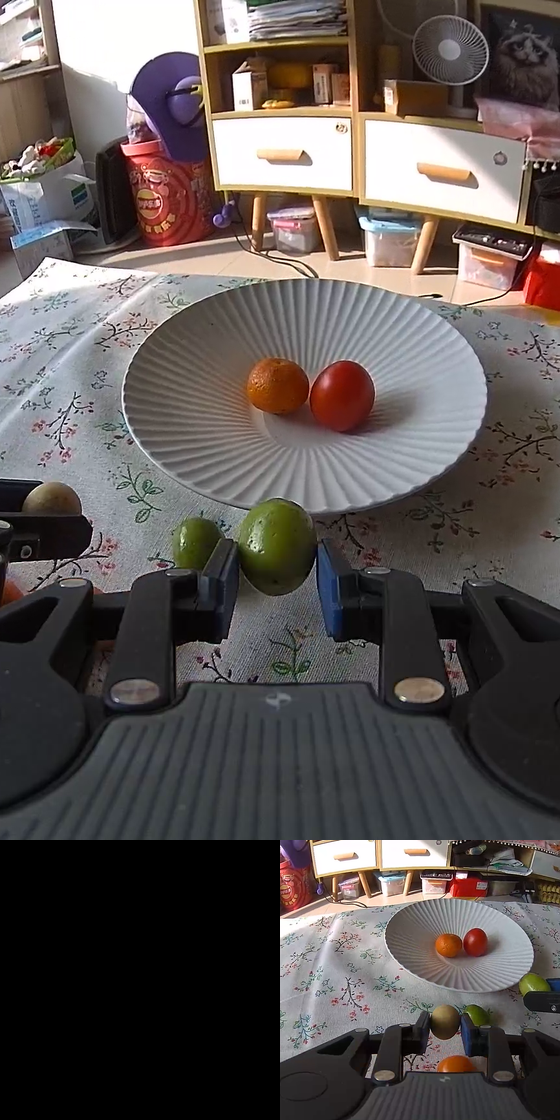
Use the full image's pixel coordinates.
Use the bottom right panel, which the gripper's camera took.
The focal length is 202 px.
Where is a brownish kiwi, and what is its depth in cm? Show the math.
Location: (445, 1021)
Opposite edges: (445, 1004), (445, 1039)
Apparent span = 1039 − 1004 = 35 px
True span ≈ 2.5 cm
Distance from the camera = focal length × true span ÷ apparent span = 202 × 2.5 ÷ 35 = 14.4 cm
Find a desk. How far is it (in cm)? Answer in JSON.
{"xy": [315, 975], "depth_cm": 25.0}
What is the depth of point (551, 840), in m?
1.12
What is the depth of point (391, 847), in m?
0.88
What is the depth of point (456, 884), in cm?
112.2
